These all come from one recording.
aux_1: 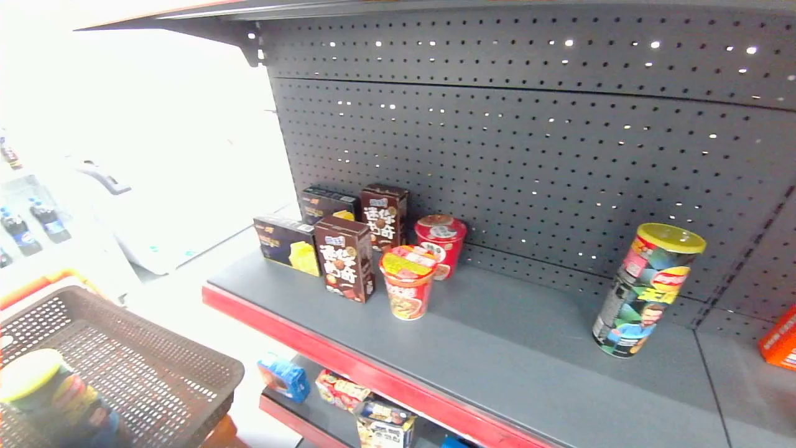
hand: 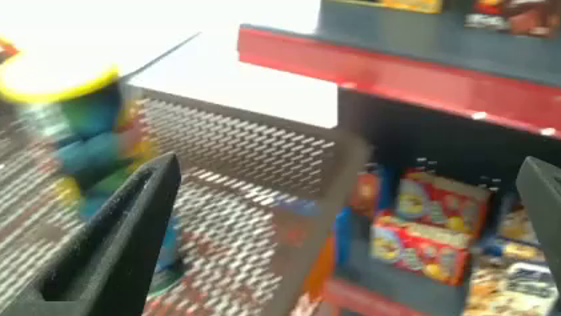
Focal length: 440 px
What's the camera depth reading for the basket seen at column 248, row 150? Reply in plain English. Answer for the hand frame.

It's 0.471 m away.

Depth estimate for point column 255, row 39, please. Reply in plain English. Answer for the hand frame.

I'd say 0.508 m.

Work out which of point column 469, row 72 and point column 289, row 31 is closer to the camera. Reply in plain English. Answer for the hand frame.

The nearer one is point column 469, row 72.

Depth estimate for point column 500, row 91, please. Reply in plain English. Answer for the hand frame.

Roughly 0.406 m from the viewpoint.

